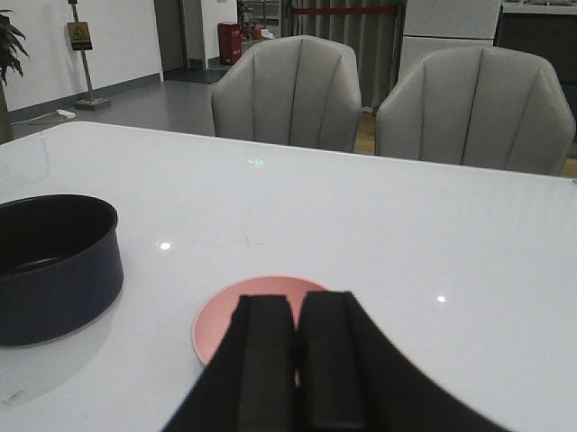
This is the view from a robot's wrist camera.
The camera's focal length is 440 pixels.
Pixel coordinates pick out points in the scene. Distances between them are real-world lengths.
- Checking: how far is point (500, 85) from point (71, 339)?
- My estimate is 116.4 cm.
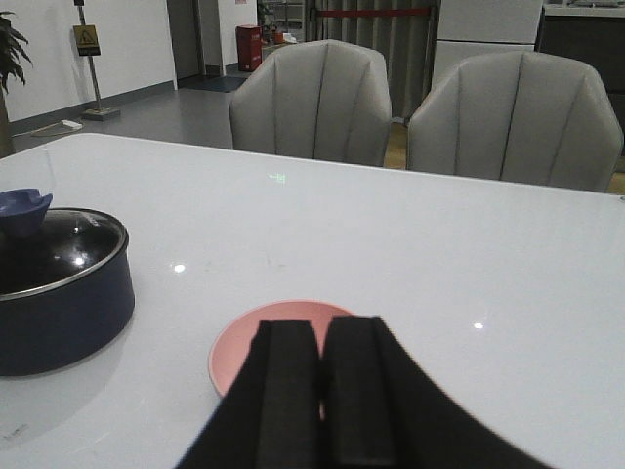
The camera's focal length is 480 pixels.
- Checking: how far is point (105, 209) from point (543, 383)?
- My estimate is 63.8 cm.
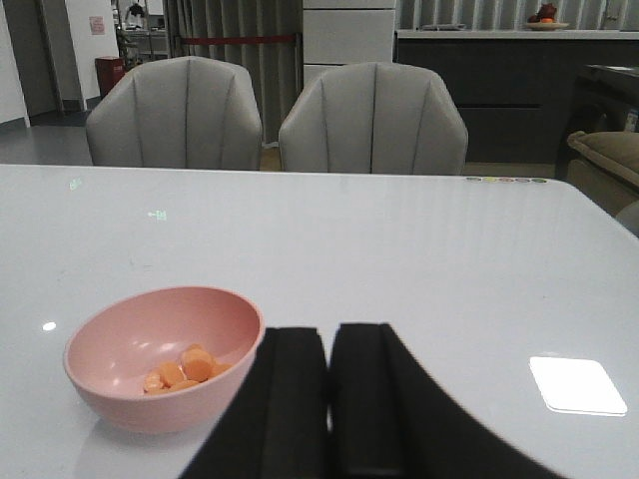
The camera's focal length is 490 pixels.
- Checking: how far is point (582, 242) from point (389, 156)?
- My estimate is 72.4 cm.
